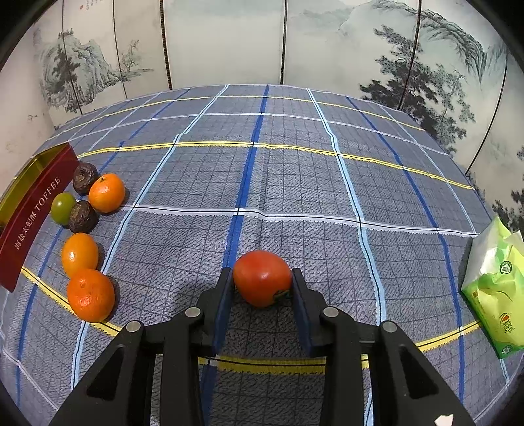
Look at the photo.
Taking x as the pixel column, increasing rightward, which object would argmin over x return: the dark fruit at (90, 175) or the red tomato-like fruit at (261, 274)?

the dark fruit

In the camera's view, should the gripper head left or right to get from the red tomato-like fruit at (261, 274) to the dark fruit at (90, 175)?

left

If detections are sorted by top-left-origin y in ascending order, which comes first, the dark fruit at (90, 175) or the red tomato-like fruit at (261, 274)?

the dark fruit

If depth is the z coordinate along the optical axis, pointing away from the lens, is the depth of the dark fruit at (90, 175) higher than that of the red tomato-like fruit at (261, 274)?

yes

